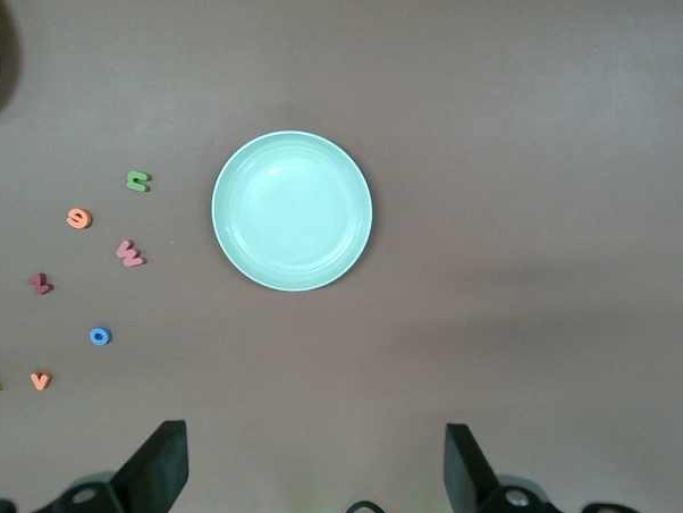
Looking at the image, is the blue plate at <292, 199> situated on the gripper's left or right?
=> left
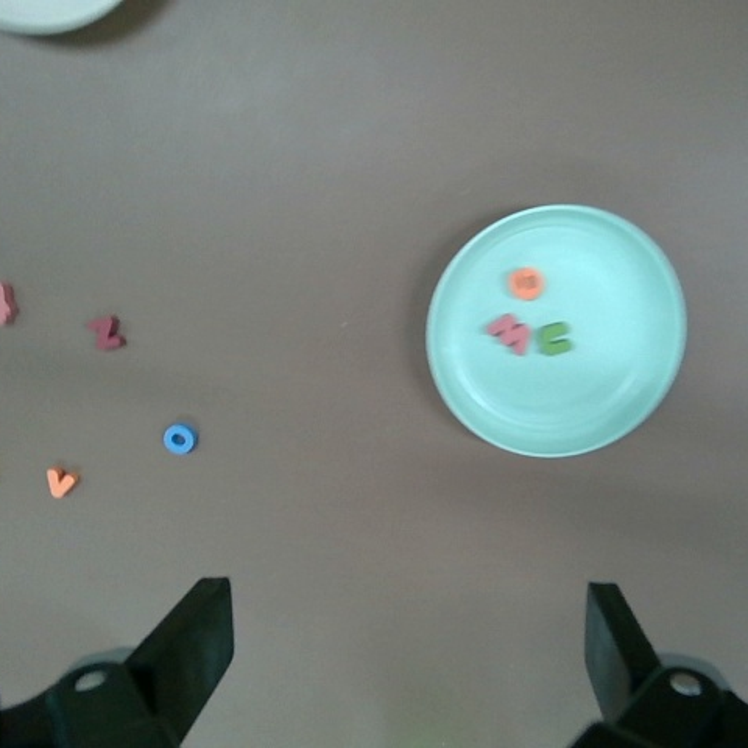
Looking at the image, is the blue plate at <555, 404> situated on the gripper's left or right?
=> right
